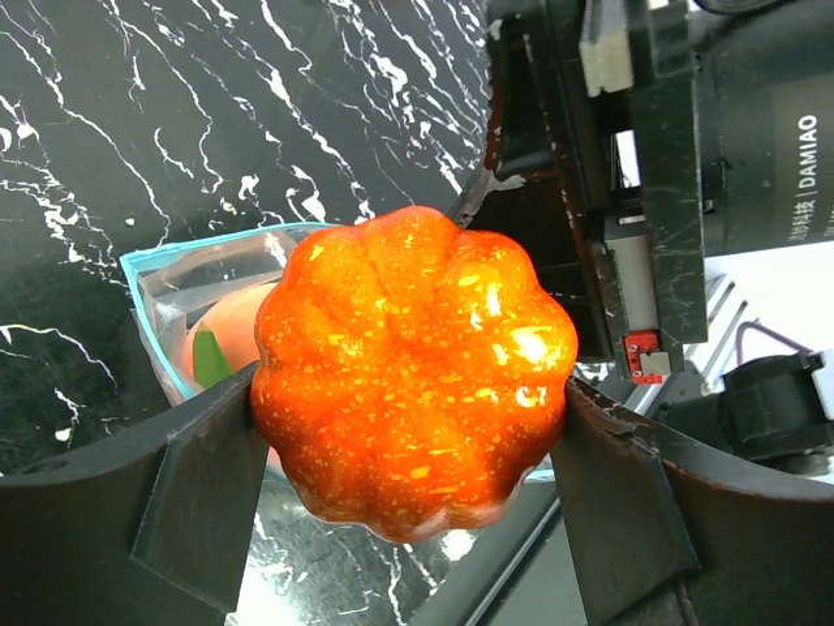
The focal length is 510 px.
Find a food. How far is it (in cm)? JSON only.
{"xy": [418, 351], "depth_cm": 10.6}
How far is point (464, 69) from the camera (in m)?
0.538
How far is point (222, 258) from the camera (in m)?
0.315
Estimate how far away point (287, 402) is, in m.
0.108
